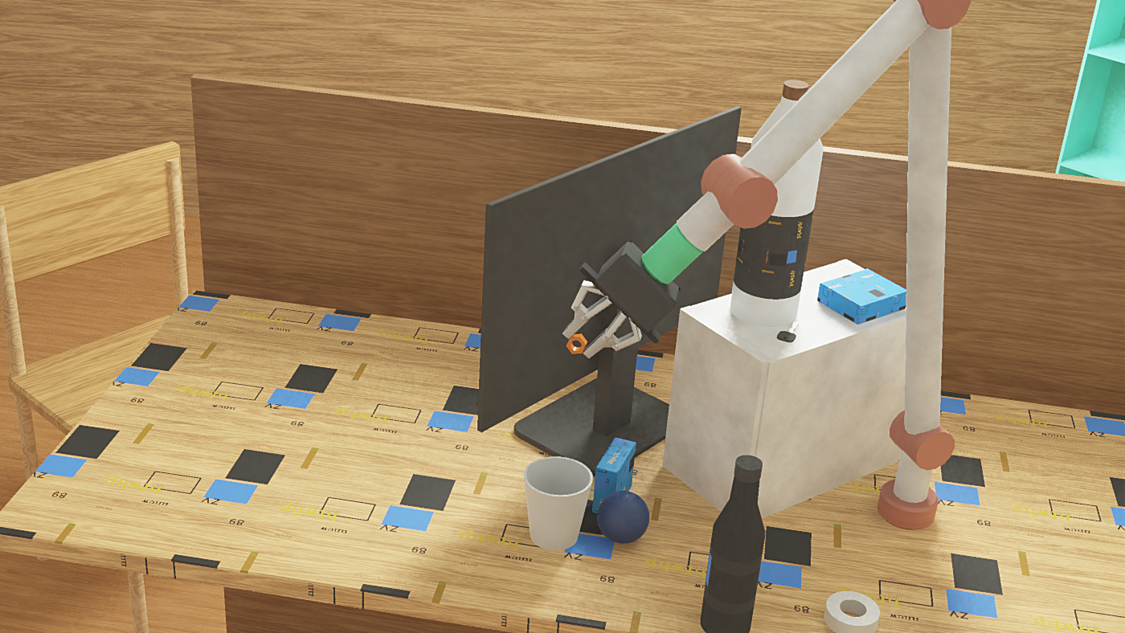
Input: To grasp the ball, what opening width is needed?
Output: approx. 6 cm
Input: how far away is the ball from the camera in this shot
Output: approx. 179 cm
